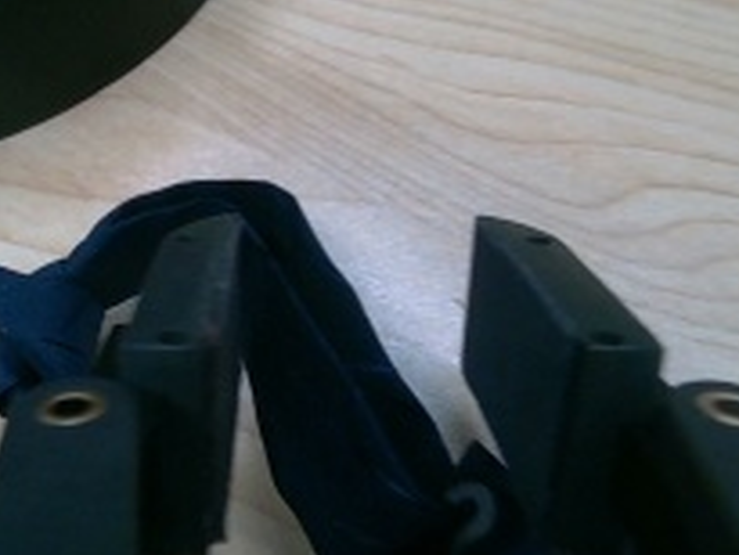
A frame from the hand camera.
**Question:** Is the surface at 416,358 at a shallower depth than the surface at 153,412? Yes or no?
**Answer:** no

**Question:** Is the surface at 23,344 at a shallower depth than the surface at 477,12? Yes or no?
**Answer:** yes

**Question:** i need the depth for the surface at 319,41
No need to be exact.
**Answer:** I'd estimate 152 millimetres.

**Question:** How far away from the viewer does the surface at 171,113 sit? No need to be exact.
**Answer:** 145 millimetres or so.

